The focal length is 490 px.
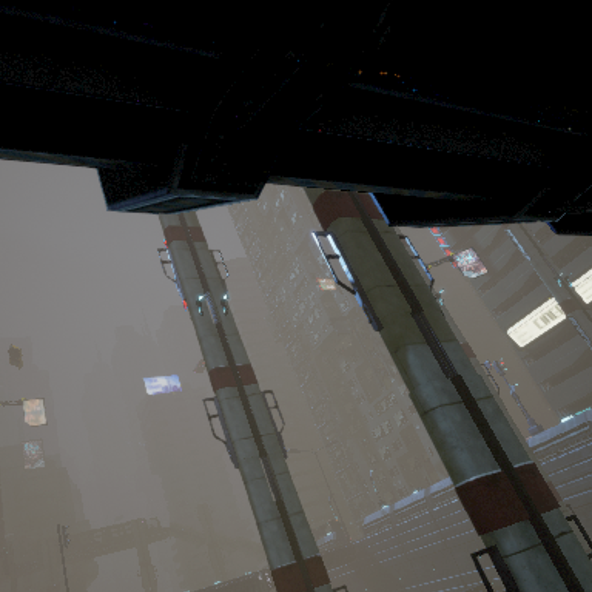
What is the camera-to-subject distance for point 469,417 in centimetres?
1218

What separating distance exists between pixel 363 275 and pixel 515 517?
6891 mm

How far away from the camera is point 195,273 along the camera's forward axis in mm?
25636

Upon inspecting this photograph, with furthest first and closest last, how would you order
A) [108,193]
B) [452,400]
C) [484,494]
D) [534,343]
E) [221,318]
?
[534,343] → [221,318] → [452,400] → [484,494] → [108,193]

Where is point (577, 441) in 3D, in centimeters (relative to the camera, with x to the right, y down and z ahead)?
(2052, 1098, 3826)

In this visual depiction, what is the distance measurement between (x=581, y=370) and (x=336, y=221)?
147ft

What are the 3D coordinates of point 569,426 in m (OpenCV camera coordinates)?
(20.15, 9.95, 38.73)

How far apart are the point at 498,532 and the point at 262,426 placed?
494 inches

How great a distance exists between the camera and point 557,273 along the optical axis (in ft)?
142

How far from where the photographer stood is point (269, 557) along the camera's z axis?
18363 mm

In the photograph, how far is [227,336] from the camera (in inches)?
943

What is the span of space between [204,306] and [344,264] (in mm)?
11960

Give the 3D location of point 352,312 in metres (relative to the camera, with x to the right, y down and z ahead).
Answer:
(8.09, 2.79, 75.86)

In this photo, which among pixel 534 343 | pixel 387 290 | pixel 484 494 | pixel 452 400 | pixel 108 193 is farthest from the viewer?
pixel 534 343

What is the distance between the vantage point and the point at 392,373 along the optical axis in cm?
6911

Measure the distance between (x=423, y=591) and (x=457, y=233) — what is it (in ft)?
128

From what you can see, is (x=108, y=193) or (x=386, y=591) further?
(x=386, y=591)

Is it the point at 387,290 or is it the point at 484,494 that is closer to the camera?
the point at 484,494

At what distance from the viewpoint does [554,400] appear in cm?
5106

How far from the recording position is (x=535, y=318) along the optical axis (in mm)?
52097

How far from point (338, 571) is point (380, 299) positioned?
57.7 meters

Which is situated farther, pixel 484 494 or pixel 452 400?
pixel 452 400

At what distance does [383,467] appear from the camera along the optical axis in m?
73.6
